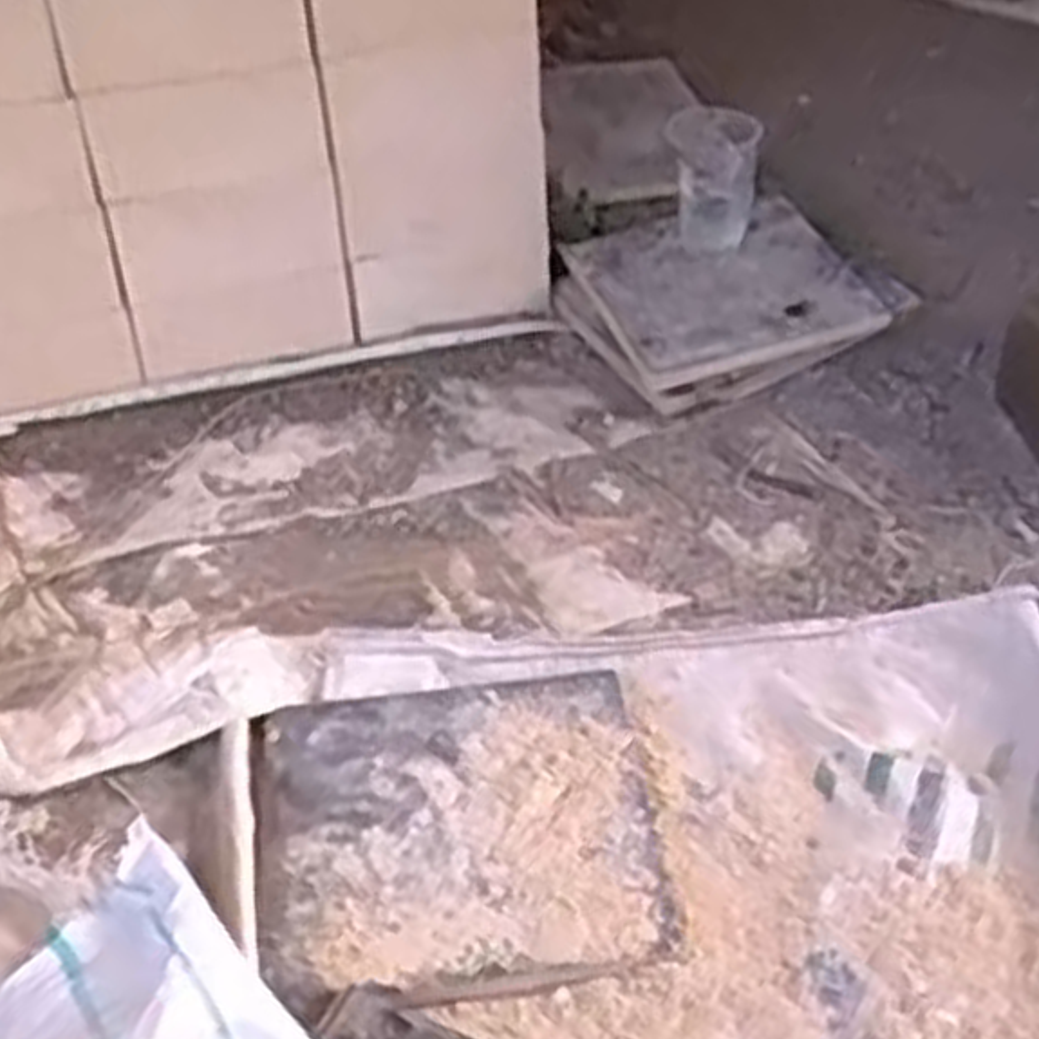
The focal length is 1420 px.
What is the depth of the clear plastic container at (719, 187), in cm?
137.8
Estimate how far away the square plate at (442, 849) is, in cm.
91.6
